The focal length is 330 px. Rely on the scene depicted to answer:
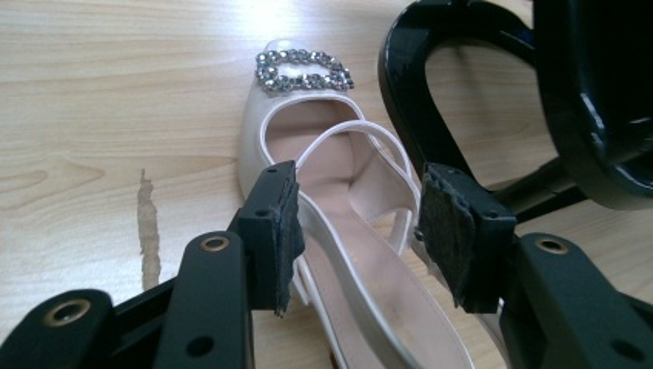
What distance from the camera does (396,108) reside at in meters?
0.26

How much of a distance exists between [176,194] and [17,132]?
85 mm

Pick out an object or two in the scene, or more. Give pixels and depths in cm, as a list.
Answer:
- cream slingback shoe (339, 191): 21.1 cm

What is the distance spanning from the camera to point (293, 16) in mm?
278

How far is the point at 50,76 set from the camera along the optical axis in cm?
19.1

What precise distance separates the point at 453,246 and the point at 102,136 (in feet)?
0.63

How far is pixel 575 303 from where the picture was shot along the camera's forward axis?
0.05 metres

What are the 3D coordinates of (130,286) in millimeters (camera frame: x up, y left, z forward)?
(-50, 93, 159)

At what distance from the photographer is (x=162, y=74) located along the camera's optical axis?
21.5cm

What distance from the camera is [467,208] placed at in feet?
0.27

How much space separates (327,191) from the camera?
8.22 inches

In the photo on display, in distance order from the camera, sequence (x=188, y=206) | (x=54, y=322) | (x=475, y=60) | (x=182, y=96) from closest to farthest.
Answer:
(x=54, y=322)
(x=188, y=206)
(x=182, y=96)
(x=475, y=60)

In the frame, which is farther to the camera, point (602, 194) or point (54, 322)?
point (602, 194)

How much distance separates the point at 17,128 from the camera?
174mm

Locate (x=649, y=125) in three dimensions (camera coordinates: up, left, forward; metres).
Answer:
(0.024, -0.131, 0.134)

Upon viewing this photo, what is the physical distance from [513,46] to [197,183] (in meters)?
0.35

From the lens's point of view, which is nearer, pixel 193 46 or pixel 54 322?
pixel 54 322
